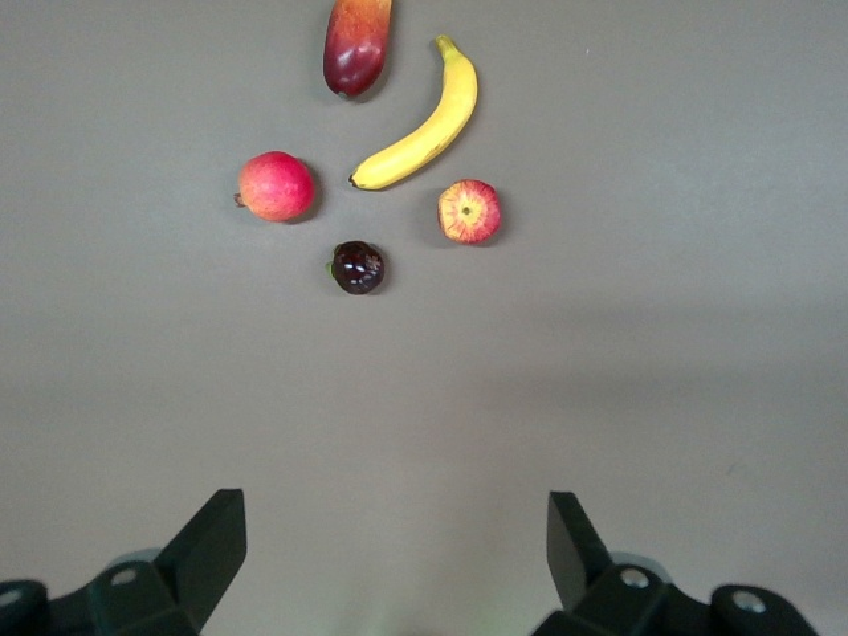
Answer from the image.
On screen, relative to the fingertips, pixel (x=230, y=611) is lower.
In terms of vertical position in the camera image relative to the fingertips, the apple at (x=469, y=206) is further up.
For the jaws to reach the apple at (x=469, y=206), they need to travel 5.3 centimetres to the right, 15.2 centimetres up and 39.1 centimetres forward.
